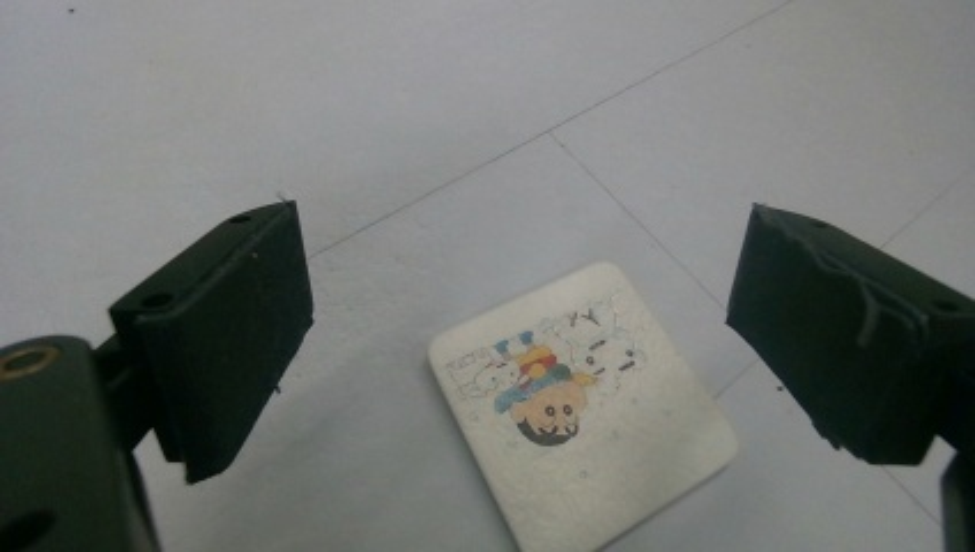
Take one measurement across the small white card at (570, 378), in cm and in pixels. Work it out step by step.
Actual size ≈ 5.9 cm
Opposite edges: (527, 292), (640, 518)
Size in pixels = sqrt((640 - 527)^2 + (518 - 292)^2) = 253 px
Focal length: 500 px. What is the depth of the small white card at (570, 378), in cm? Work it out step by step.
Depth = focal length * actual size / size in pixels = 500 * 5.9 / 253 = 11.7 cm
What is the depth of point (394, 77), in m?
0.17
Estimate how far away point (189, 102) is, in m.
0.16
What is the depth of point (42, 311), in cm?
12.8
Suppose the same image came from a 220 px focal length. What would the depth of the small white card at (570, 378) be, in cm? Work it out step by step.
Depth = focal length * actual size / size in pixels = 220 * 5.9 / 253 = 5.1 cm
